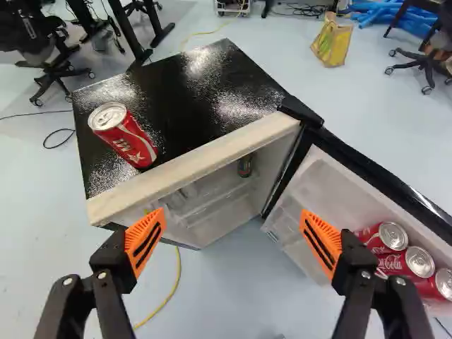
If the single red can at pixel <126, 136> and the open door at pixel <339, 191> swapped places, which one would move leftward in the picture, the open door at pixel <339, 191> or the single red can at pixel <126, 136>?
the open door
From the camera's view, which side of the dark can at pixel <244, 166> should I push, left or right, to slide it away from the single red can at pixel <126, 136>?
left
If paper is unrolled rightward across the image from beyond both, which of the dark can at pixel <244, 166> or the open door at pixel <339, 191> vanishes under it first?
the dark can
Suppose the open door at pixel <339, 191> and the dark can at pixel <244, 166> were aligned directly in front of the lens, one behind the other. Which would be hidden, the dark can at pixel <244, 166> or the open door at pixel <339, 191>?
the dark can
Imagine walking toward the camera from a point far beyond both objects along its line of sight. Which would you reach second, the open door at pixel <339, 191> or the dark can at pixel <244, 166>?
the open door
